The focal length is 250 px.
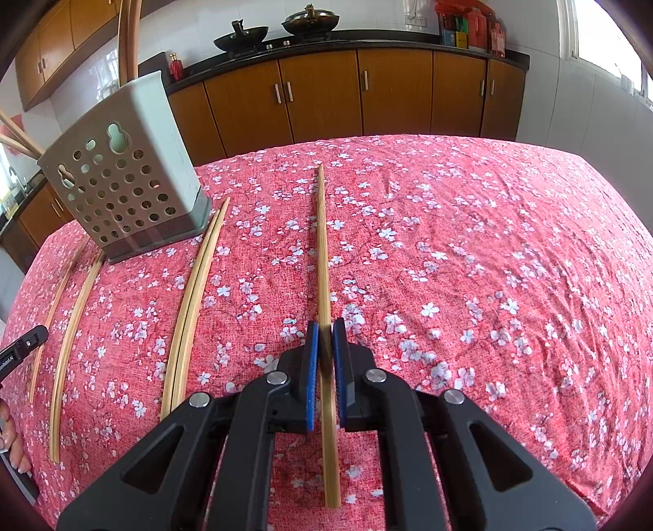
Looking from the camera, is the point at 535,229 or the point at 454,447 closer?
the point at 454,447

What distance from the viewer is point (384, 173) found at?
0.757ft

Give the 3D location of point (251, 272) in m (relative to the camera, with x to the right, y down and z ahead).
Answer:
(-0.051, 0.005, 0.166)

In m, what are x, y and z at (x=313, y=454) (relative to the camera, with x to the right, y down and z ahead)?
(-0.006, 0.086, 0.092)

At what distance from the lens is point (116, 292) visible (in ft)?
0.553

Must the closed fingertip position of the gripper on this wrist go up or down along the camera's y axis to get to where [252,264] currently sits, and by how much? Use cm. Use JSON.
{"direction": "up", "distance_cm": 3.7}

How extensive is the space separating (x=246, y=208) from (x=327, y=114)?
1183 millimetres

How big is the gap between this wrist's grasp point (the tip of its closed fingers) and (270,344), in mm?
32

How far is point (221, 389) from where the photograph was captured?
115 mm

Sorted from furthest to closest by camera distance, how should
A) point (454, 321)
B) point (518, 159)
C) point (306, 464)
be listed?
point (518, 159) → point (454, 321) → point (306, 464)

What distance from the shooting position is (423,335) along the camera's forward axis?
0.124 meters

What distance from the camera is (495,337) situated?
11.5cm

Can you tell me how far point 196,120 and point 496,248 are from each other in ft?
4.593

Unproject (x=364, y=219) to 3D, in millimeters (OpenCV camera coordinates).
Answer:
(29, -35, 189)

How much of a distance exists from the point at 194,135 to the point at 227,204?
1238 millimetres

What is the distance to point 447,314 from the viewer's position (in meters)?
0.130

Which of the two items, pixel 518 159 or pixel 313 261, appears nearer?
pixel 313 261

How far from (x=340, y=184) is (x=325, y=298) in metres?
0.126

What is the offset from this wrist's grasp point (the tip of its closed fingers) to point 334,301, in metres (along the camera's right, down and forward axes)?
(0.004, -0.016, 0.016)

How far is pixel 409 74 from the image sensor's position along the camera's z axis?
0.982 m

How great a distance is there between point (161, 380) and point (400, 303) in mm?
152

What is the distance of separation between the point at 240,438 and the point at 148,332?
138 millimetres

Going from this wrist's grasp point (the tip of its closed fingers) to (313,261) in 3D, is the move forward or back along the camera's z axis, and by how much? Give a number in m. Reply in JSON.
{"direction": "forward", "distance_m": 0.037}

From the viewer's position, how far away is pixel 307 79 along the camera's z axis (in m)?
0.984

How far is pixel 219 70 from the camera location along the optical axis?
2.824 feet

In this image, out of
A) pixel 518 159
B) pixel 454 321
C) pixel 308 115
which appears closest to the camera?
pixel 454 321
